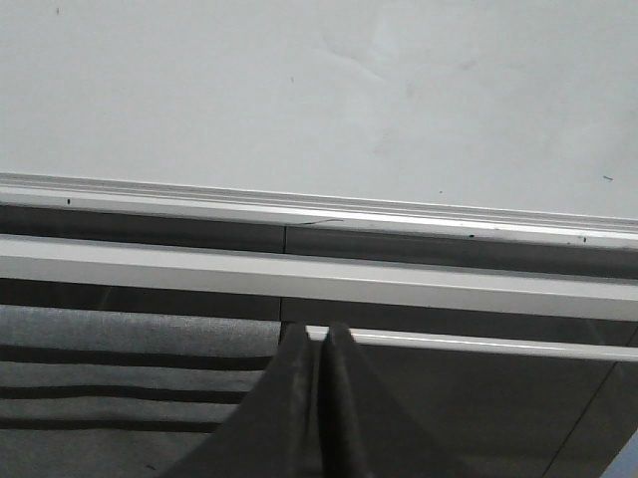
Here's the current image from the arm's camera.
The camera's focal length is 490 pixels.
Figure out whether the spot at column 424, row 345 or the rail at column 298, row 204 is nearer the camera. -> That would be the rail at column 298, row 204.
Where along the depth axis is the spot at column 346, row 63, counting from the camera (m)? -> Close to 0.226 m.
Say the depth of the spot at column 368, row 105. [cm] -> Roughly 23.8 cm from the viewpoint.
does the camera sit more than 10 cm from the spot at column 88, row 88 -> yes
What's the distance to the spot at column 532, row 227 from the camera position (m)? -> Roughly 0.272 m from the viewpoint.
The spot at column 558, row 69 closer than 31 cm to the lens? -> yes
